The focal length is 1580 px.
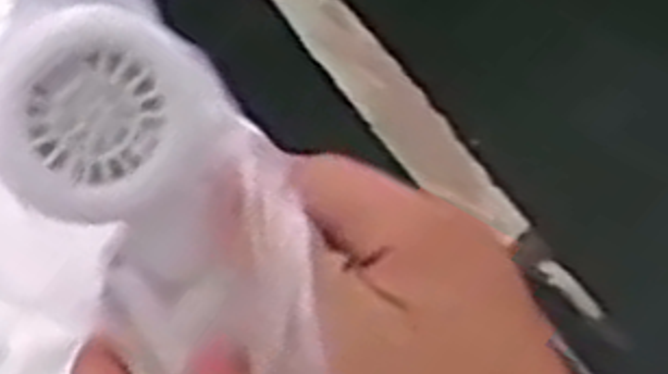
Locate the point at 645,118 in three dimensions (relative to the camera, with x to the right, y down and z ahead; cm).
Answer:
(13.8, -3.0, 70.2)

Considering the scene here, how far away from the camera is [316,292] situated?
0.410 metres

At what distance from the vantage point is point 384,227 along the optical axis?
1.411 ft

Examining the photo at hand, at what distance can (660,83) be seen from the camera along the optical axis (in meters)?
0.697

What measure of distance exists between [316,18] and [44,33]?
0.278 m

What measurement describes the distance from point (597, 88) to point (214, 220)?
1.061 feet

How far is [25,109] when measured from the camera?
1.316 ft

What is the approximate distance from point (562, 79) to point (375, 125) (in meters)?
0.103

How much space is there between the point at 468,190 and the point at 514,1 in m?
0.108

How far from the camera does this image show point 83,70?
1.335ft

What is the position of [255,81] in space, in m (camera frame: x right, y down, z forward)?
(-0.033, -0.044, 0.656)

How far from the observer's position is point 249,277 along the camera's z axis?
42.2 centimetres

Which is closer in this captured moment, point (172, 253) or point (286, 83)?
point (172, 253)

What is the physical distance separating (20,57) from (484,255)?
0.459ft

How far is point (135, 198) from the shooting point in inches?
16.41

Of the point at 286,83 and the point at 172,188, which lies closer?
the point at 172,188

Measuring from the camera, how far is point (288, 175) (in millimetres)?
433

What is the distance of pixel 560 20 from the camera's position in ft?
2.282

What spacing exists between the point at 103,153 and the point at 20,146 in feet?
0.071

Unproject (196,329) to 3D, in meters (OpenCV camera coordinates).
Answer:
(-0.037, 0.039, 0.431)
